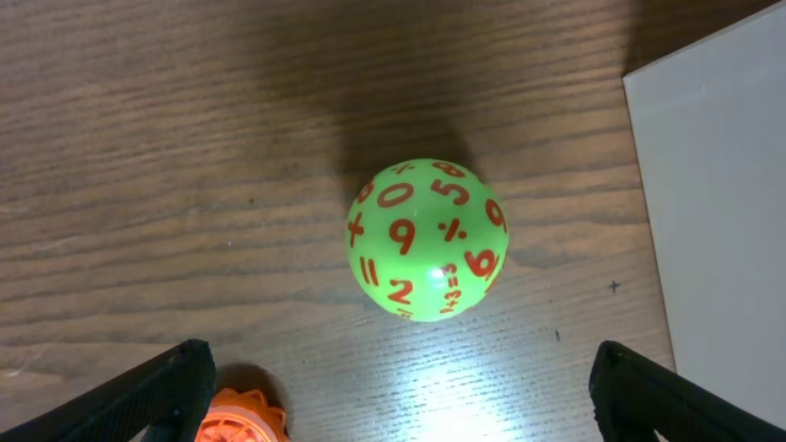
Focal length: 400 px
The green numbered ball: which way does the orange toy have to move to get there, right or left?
right

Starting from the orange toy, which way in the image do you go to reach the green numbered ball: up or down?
up

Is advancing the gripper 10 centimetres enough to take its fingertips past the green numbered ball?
yes

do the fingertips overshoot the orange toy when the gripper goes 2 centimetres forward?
no

